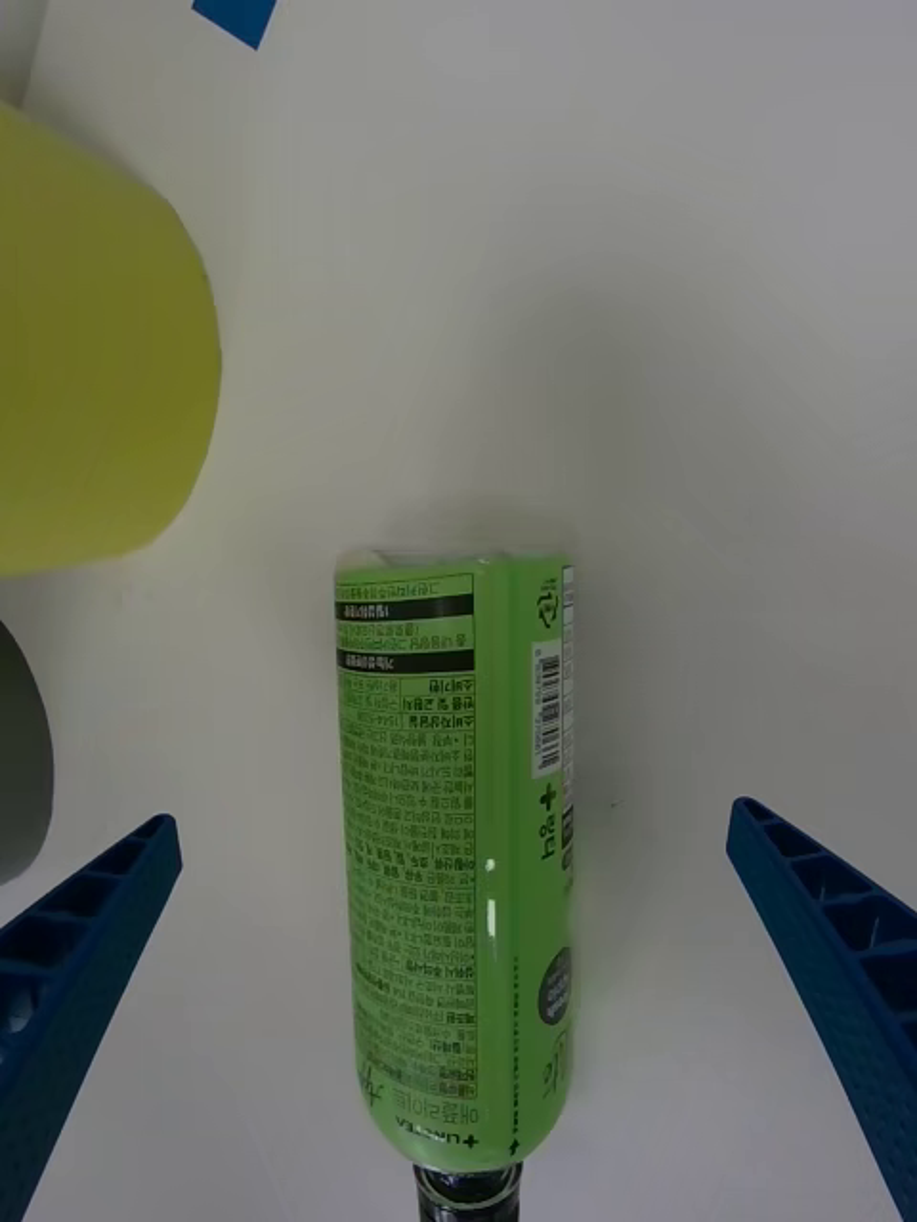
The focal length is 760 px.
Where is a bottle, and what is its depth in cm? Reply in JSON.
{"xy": [457, 715], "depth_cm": 17.5}
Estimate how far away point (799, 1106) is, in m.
0.203
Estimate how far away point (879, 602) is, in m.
0.182
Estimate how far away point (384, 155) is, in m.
0.237
